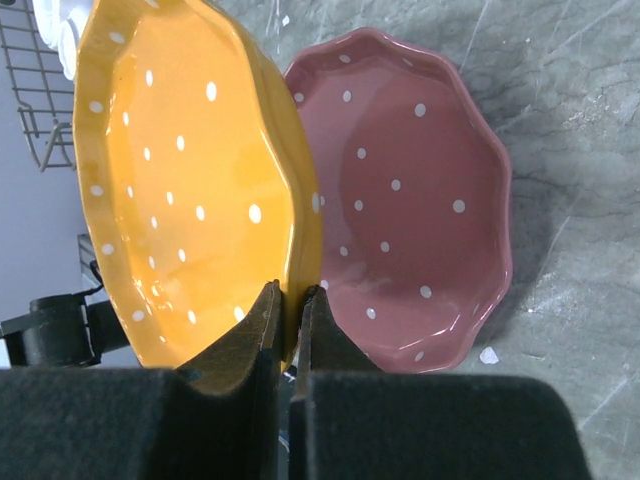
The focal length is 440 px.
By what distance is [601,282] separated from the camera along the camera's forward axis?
179 mm

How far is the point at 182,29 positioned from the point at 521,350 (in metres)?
0.206

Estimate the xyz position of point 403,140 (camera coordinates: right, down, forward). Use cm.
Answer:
(4.3, -5.2, 22.6)

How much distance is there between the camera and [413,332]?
0.797 feet

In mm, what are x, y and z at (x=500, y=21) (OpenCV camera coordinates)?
(80, -97, 191)

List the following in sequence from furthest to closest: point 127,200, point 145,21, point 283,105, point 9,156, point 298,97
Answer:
point 9,156 → point 298,97 → point 127,200 → point 145,21 → point 283,105

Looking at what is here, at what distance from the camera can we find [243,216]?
166 millimetres

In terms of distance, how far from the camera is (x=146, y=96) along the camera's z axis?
201 millimetres

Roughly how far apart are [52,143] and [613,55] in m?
0.478

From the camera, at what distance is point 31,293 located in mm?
722

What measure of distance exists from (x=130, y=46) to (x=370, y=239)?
15.9 cm

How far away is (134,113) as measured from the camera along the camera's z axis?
21.4cm

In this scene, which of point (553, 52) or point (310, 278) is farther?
point (553, 52)

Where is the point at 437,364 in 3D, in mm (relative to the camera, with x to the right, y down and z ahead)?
(59, 62, 218)

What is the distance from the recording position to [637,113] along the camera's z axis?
16.2 cm

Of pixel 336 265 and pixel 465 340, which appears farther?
pixel 336 265

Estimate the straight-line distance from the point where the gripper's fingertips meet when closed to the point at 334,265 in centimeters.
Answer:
13.2

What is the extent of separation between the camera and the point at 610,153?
0.170 metres

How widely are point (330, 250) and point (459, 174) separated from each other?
0.335 ft

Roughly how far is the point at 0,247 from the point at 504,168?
0.773m

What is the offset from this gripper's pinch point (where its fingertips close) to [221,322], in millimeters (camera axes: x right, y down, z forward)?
(-36, 19, 46)

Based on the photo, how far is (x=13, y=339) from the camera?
1.446ft

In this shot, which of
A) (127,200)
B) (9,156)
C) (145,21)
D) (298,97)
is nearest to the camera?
(145,21)

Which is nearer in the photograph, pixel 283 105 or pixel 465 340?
pixel 283 105

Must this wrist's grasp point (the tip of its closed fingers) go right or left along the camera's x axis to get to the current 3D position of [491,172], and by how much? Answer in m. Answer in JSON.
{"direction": "right", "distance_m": 0.084}

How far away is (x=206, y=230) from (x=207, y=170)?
0.089 feet

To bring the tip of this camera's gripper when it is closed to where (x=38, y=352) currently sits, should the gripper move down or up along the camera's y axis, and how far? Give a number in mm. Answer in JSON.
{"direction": "down", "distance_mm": 99}
